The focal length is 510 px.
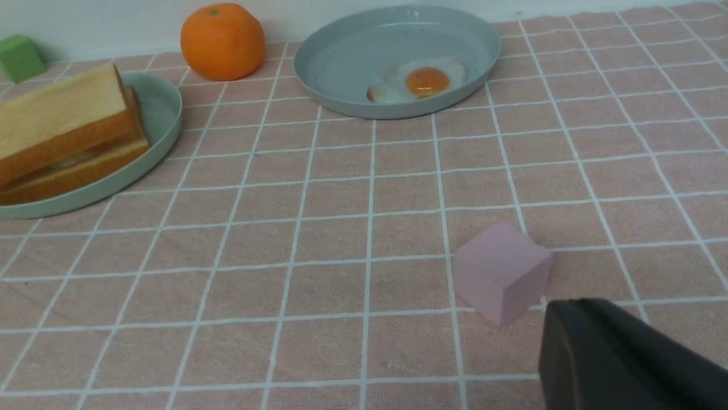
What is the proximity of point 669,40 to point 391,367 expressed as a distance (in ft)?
1.308

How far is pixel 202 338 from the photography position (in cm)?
28.6

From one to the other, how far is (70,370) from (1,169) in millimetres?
166

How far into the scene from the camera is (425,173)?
0.367m

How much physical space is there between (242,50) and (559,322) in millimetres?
443

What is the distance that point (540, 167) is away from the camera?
1.173ft

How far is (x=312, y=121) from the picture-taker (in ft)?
1.420

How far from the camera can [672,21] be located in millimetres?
486

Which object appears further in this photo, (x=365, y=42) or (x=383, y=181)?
(x=365, y=42)

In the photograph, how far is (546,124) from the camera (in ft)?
1.287

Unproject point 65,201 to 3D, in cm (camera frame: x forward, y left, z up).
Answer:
(36.7, 21.9, 0.9)

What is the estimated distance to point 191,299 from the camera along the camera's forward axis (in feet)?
1.007

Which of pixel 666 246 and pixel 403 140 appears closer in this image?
pixel 666 246

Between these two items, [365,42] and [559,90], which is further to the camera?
[365,42]

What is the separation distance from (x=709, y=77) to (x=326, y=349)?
37.1 cm

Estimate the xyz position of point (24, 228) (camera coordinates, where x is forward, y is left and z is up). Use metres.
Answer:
(0.371, 0.251, -0.010)

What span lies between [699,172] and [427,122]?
0.626 feet

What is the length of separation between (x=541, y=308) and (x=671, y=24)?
1.179 ft

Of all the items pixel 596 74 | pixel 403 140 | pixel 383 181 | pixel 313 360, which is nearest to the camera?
pixel 313 360

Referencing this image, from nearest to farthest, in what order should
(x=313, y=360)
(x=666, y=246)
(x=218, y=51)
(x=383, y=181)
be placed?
(x=313, y=360) → (x=666, y=246) → (x=383, y=181) → (x=218, y=51)

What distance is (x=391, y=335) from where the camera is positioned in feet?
0.901

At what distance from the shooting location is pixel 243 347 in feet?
0.915

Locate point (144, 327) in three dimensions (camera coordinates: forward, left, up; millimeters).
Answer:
(296, 131, -65)
